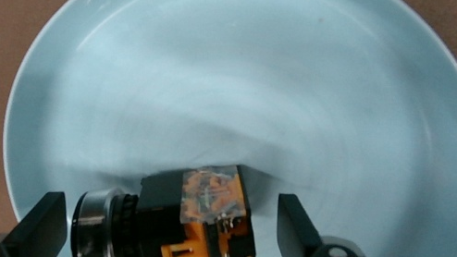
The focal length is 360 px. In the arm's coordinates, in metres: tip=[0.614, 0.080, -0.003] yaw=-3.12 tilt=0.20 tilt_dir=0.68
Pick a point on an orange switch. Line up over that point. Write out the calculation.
Orange switch: at (193, 226)
Where the gripper would land: (171, 213)
Error right in the picture ≈ 0.016 m
Error up in the picture ≈ 0.019 m (as if seen from straight overhead; perspective puts the point's pixel below the landing spot)
Picture right, in the arm's axes = (cos(yaw), sin(yaw)) = (cos(-3.12), sin(-3.12)) = (-1.000, -0.022)
Picture up, in the arm's axes = (-sin(yaw), cos(yaw)) = (0.022, -1.000)
Move = error right * picture right + error up * picture up = 0.016 * (-1.000, -0.022) + 0.019 * (0.022, -1.000) = (-0.016, -0.019) m
Goal = tip + move = (0.614, 0.080) + (-0.016, -0.019) = (0.598, 0.061) m
Length of the move = sqrt((-0.016)^2 + (-0.019)^2) = 0.025 m
Lined up already (within 0.02 m)? 0.025 >= 0.02, so no
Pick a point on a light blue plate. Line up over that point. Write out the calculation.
Light blue plate: at (239, 37)
Where the gripper would land: (171, 213)
Error right in the picture ≈ 0.031 m
Error up in the picture ≈ 0.081 m
Picture right, in the arm's axes = (cos(yaw), sin(yaw)) = (cos(-3.12), sin(-3.12)) = (-1.000, -0.022)
Picture up, in the arm's axes = (-sin(yaw), cos(yaw)) = (0.022, -1.000)
Move = error right * picture right + error up * picture up = 0.031 * (-1.000, -0.022) + 0.081 * (0.022, -1.000) = (-0.029, -0.082) m
Goal = tip + move = (0.614, 0.080) + (-0.029, -0.082) = (0.585, -0.002) m
Length of the move = sqrt((-0.029)^2 + (-0.082)^2) = 0.087 m
Lined up already (within 0.02 m)? 0.087 >= 0.02, so no
